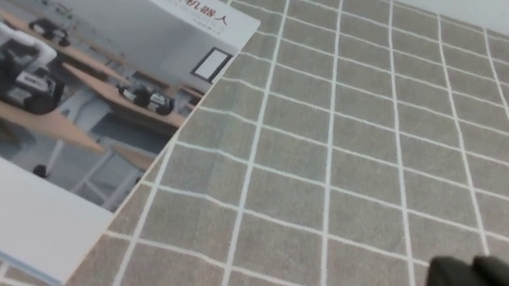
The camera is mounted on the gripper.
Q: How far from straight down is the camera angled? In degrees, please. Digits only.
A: 49
